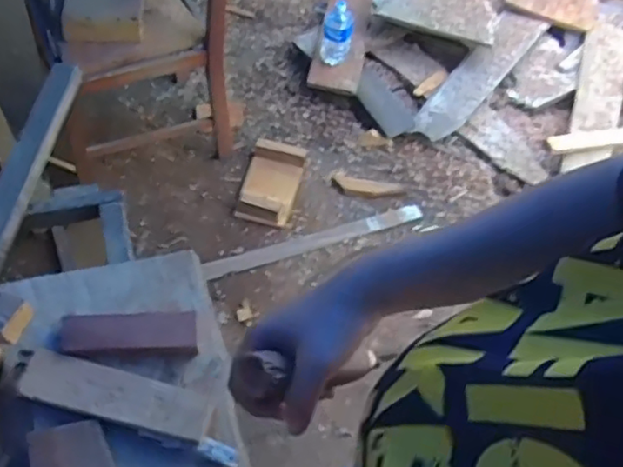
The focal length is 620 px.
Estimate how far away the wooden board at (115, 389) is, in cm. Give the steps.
Edge pixels: (23, 371), (210, 421)
Physical size ≈ 23.7 cm
Size in pixels = √((210 − 23)² + (421 − 371)²) = 194 px
Depth = focal length × physical size ÷ size in pixels = 620 × 23.7 ÷ 194 = 75.7 cm
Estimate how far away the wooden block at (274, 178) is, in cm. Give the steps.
Edge pixels: (282, 143), (259, 223)
Physical size ≈ 24.4 cm
Size in pixels = √((282 − 259)² + (223 − 143)²) = 83 px
Depth = focal length × physical size ÷ size in pixels = 620 × 24.4 ÷ 83 = 182.3 cm
